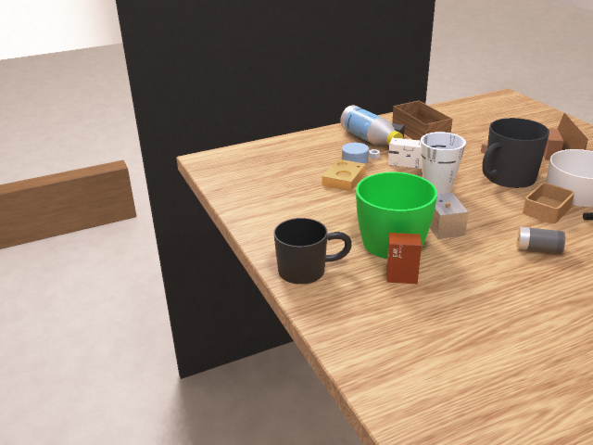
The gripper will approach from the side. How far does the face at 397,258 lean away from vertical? Around 0°.
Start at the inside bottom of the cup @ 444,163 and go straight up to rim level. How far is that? Around 0.090 metres.
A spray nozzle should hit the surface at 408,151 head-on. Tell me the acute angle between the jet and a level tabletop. Around 1°.
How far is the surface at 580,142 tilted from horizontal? Around 79°.
